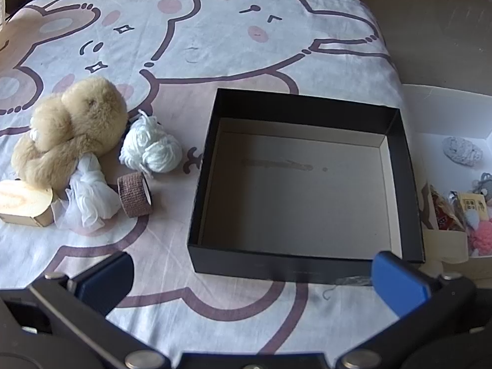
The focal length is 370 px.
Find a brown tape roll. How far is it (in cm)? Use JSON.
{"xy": [131, 187], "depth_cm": 33.9}
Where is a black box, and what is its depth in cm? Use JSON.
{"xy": [304, 190], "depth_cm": 39.3}
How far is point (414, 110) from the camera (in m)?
0.633
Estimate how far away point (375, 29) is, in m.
0.595
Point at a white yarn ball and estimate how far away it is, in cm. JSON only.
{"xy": [150, 149], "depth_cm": 36.3}
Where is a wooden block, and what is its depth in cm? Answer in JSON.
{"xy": [15, 203], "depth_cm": 34.1}
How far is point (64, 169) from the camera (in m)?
0.355
